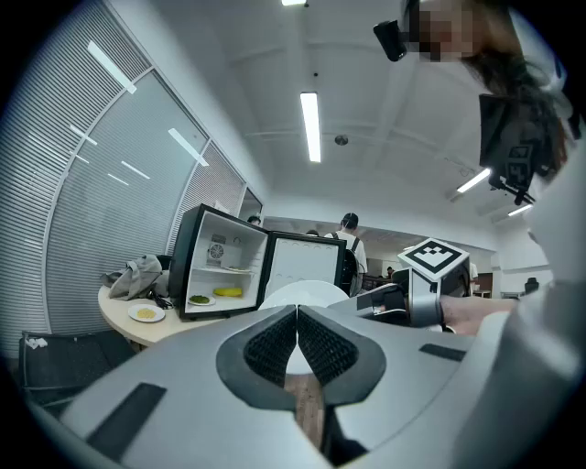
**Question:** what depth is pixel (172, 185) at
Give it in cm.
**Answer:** It's 113.4 cm away.

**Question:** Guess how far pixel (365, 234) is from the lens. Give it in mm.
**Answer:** Looks like 3698 mm.

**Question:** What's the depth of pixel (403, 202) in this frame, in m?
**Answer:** Depth: 2.775 m.

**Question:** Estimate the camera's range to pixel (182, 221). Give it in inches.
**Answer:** Somewhere near 25.2 in.

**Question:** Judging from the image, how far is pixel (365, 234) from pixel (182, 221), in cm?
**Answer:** It comes to 405.6 cm.

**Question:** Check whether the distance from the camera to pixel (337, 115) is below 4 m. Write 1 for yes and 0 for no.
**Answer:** 1

